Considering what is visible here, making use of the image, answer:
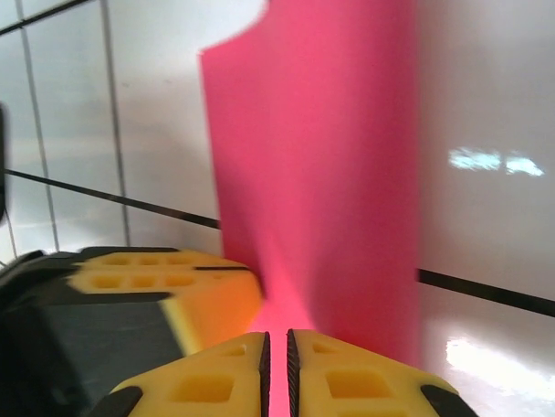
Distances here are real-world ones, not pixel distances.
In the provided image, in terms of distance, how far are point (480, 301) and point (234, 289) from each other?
75 mm

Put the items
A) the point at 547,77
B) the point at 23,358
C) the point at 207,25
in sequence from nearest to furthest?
the point at 547,77, the point at 23,358, the point at 207,25

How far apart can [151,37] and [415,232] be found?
0.435ft

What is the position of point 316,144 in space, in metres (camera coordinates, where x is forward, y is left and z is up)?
(0.114, -0.012, 0.020)

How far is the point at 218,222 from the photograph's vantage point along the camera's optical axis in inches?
5.88

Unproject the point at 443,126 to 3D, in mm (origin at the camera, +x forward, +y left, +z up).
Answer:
(92, -42, 21)

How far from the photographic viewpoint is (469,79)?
0.086 m

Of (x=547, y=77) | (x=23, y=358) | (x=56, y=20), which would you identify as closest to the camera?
(x=547, y=77)

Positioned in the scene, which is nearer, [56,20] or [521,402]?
[521,402]

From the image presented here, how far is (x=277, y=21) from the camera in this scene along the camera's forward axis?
115 mm

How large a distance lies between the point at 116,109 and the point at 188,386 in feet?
0.500

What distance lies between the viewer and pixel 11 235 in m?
0.322

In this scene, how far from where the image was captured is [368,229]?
0.357ft

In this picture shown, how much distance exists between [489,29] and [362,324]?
86 millimetres

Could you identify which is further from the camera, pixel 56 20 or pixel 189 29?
pixel 56 20

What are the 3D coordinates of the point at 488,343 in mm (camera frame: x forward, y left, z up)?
(94, -56, -35)

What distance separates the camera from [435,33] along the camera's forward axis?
0.089 metres

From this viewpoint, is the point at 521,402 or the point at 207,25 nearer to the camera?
the point at 521,402

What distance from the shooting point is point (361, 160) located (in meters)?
0.107

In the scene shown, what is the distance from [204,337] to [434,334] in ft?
0.227

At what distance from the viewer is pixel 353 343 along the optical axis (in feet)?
0.387

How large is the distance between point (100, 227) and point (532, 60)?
0.701 feet

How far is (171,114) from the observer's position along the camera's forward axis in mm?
154
